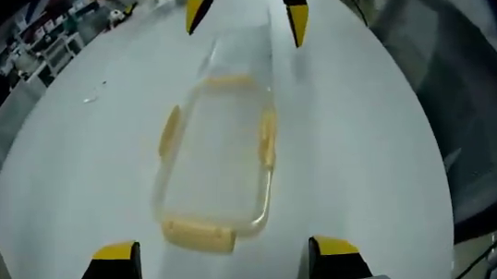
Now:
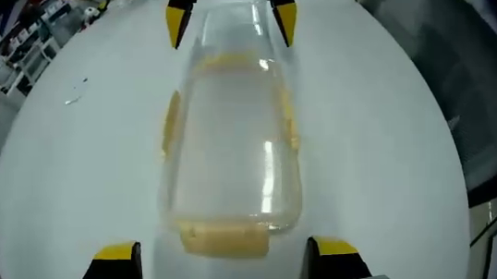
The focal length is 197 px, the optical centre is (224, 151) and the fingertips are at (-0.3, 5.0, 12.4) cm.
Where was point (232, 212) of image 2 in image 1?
[208, 213]
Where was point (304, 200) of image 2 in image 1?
[272, 210]
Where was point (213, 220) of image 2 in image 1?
[191, 217]
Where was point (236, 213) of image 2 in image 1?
[211, 214]
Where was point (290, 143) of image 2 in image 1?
[265, 160]
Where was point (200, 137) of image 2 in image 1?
[195, 147]
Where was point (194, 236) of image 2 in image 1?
[172, 227]
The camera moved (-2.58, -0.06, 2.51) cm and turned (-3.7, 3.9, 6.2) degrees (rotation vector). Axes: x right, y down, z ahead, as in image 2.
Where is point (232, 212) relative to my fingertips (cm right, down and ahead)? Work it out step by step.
Match in image 1: (208, 213)
Lens distortion: small
Without the rotation = (208, 213) rotated by (3.7, -3.9, -6.2) degrees = (201, 202)
Parallax in x = 201 - 232 = -31 px
Pixels from centre = 201 - 224 = -23 px
Depth = (focal length * move right - pixels from centre * move ahead) / parallax = (197 * (-2.58) - (-23) * 2.51) / (-31) = (-508.26 - (-57.73)) / (-31) = -450.53 / (-31) = 14.5 cm
Right of the camera ≈ 0.6 cm
Down from the camera ≈ 4.7 cm
From the fingertips = (right, down, depth) - fingertips = (0.6, 4.7, 14.5) - (-0.3, 5.0, 12.4) = (0.9, -0.3, 2.1) cm
Would closing now pinch that exact spot? no
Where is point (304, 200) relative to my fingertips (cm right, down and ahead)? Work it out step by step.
Match in image 1: (272, 210)
Lens distortion: too large to triangulate
Estimated depth ≈ 13.4 cm
Right of the camera ≈ 5.9 cm
Down from the camera ≈ 3.7 cm
From the fingertips = (right, down, depth) - fingertips = (5.9, 3.7, 13.4) - (-0.3, 5.0, 12.4) = (6.2, -1.3, 1.0) cm
Would closing now pinch that exact spot? no
